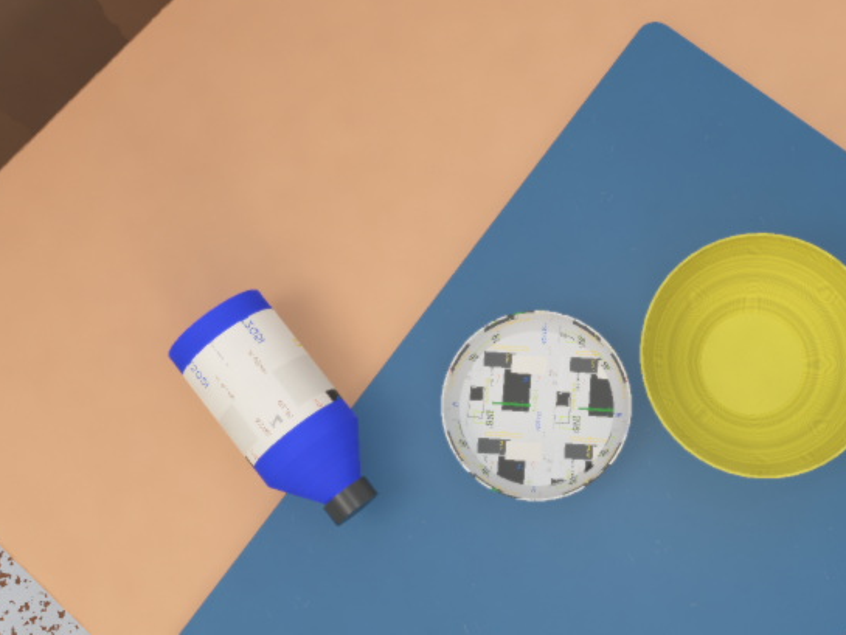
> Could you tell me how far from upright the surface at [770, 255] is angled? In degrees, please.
34°
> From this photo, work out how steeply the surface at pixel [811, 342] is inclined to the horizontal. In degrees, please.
36°
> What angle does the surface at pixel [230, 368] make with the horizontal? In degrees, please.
10°
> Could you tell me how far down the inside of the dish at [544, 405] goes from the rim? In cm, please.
2.1cm
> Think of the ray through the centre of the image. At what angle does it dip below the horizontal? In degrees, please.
81°
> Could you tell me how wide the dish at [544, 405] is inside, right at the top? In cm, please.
11.0cm
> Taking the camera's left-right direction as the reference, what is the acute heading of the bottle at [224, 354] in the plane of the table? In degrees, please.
52°
